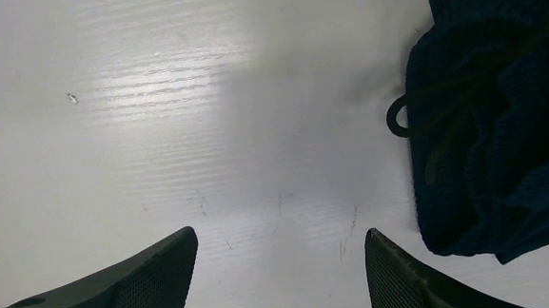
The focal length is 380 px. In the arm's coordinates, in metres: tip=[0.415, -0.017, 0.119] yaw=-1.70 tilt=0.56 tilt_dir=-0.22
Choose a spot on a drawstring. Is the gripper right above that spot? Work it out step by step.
Drawstring: at (400, 118)
Where the gripper would land: (275, 167)
Offset right in the picture ≈ 0.080 m
Offset up in the picture ≈ 0.033 m
Picture right, in the arm's axes = (cos(yaw), sin(yaw)) = (cos(-1.70), sin(-1.70)) = (-0.129, -0.992)
Picture up, in the arm's axes = (-sin(yaw), cos(yaw)) = (0.992, -0.129)
Move = offset right × picture right + offset up × picture up = 0.080 × (-0.129, -0.992) + 0.033 × (0.992, -0.129) = (0.022, -0.084) m
Goal = tip + move = (0.415, -0.017) + (0.022, -0.084) = (0.437, -0.101) m
Length of the move = √(0.022² + (-0.084)²) = 0.087 m
Lined up (within 0.02 m)? 0.087 ≥ 0.02, so no
